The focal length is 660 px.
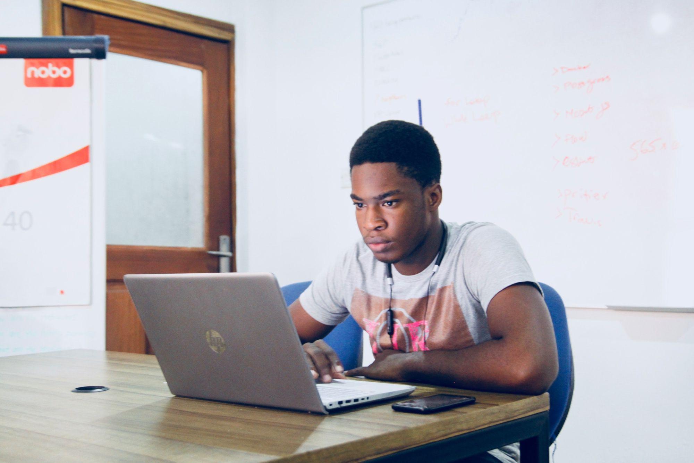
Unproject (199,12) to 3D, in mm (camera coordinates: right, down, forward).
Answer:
(-724, -1071, 3238)

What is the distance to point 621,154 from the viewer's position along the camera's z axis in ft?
7.57

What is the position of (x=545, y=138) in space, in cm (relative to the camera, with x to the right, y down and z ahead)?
(75, -35, 249)

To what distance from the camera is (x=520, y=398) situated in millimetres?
1001

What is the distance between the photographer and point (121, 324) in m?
2.91

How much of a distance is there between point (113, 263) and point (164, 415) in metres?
2.15

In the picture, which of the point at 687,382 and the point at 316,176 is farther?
the point at 316,176

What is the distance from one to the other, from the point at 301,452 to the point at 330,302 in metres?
0.92

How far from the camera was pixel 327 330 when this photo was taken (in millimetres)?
1656

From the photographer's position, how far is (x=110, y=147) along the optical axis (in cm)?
295

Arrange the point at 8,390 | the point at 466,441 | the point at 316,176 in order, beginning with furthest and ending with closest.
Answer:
the point at 316,176 > the point at 8,390 > the point at 466,441

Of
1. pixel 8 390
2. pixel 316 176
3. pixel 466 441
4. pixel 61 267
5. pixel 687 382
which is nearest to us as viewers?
pixel 466 441

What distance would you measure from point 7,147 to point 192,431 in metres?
2.23

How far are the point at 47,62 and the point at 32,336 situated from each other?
1.11 m

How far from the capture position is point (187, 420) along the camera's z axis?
881 mm

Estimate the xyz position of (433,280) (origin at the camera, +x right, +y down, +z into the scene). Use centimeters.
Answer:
(19, 10, 142)

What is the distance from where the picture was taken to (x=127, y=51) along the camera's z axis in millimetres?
3006

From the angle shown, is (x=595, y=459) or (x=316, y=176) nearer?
(x=595, y=459)

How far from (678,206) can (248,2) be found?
228 centimetres

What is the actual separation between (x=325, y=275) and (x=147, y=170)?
173 cm

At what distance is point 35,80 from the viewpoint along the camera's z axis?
268 centimetres

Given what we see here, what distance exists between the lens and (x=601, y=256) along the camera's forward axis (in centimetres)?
234

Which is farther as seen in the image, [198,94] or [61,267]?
[198,94]
